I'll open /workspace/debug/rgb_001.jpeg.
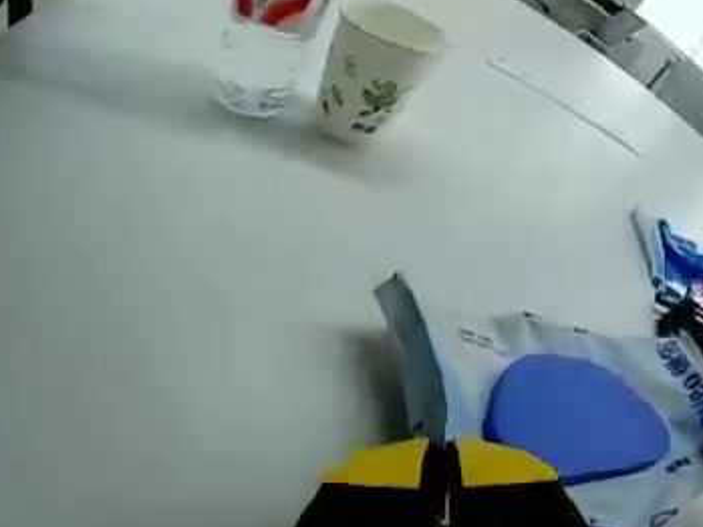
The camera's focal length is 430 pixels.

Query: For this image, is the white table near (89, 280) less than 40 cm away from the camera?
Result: Yes
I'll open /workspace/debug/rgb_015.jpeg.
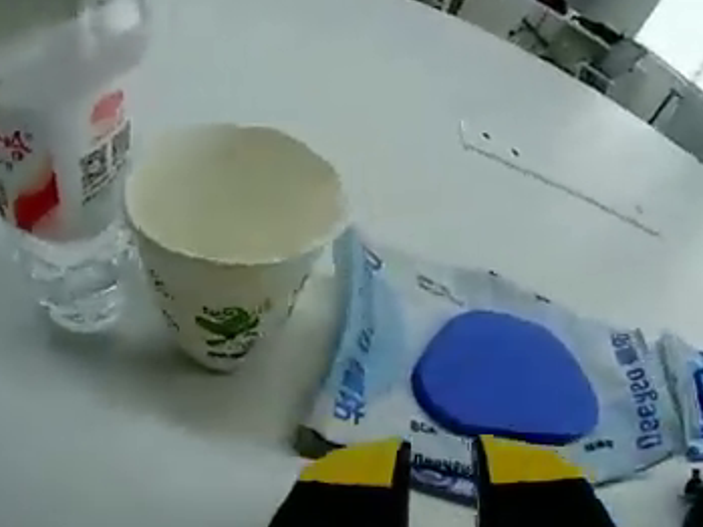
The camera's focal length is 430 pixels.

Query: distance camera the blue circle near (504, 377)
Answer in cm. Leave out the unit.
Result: 20
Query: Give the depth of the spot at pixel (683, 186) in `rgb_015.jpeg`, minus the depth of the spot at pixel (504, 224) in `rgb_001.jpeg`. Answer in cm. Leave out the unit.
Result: 32
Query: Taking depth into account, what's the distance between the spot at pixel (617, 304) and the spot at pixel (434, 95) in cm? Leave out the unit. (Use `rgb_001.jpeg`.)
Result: 24
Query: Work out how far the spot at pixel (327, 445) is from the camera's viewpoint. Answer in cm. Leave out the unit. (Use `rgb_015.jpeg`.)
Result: 16
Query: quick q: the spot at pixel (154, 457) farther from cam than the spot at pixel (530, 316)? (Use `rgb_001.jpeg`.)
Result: No
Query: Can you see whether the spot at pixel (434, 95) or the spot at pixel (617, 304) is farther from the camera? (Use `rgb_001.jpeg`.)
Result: spot at pixel (434, 95)
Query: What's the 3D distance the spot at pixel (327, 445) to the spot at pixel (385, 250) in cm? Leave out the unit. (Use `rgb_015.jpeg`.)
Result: 12
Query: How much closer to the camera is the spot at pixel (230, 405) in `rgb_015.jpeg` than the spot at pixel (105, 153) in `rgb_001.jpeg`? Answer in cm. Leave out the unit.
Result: 4
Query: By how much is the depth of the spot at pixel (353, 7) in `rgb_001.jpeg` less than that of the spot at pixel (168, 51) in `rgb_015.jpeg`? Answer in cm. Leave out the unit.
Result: 12
